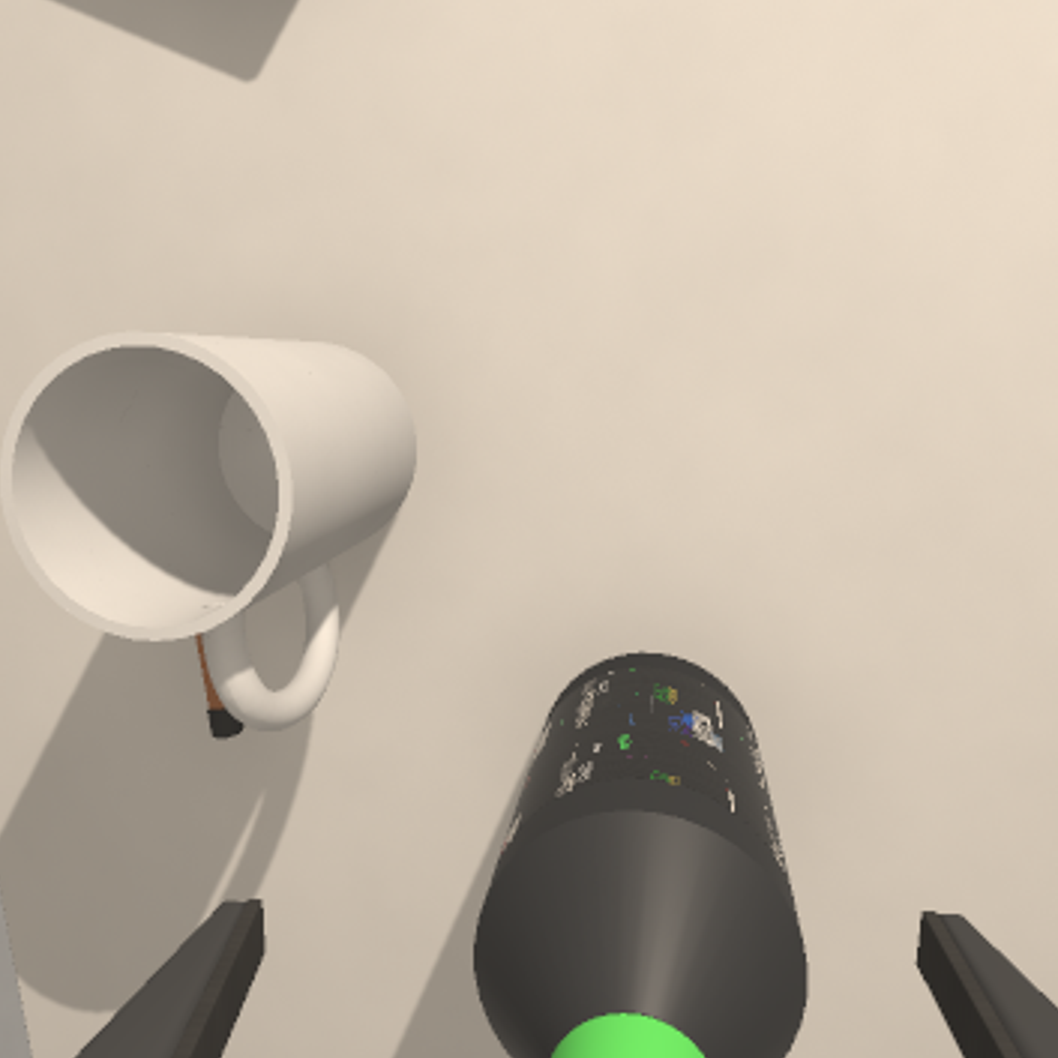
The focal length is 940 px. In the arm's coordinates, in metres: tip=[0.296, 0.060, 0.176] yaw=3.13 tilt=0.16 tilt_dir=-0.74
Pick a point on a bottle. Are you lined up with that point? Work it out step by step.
Bottle: pixel (642, 924)
Spot straight below the gripper: (641, 564)
Gap right in the picture ~ 0.005 m
Gap up in the picture ~ -0.042 m
Picture right, in the arm's axes = (cos(yaw), sin(yaw)) = (cos(3.13), sin(3.13)) = (-1.000, 0.012)
Picture up, in the arm's axes = (-sin(yaw), cos(yaw)) = (-0.012, -1.000)
Move = gap right * picture right + gap up * picture up = 0.005 * (-1.000, 0.012) + (-0.042) * (-0.012, -1.000) = (-0.004, 0.042) m
Goal = tip + move = (0.296, 0.060) + (-0.004, 0.042) = (0.292, 0.102) m
Distance to move = sqrt((-0.004)**2 + 0.042**2) = 0.042 m
Lined up (within 0.02 m)? 0.042 >= 0.02, so no
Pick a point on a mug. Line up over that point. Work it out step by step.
Mug: pixel (193, 493)
Spot straight below the gripper: (641, 564)
Gap right in the picture ~ -0.134 m
Gap up in the picture ~ 0.021 m
Picture right, in the arm's axes = (cos(yaw), sin(yaw)) = (cos(3.13), sin(3.13)) = (-1.000, 0.012)
Picture up, in the arm's axes = (-sin(yaw), cos(yaw)) = (-0.012, -1.000)
Move = gap right * picture right + gap up * picture up = -0.134 * (-1.000, 0.012) + 0.021 * (-0.012, -1.000) = (0.134, -0.023) m
Goal = tip + move = (0.296, 0.060) + (0.134, -0.023) = (0.430, 0.037) m
Distance to move = sqrt(0.134**2 + (-0.023)**2) = 0.136 m
Already lined up (within 0.02 m)? 0.136 >= 0.02, so no
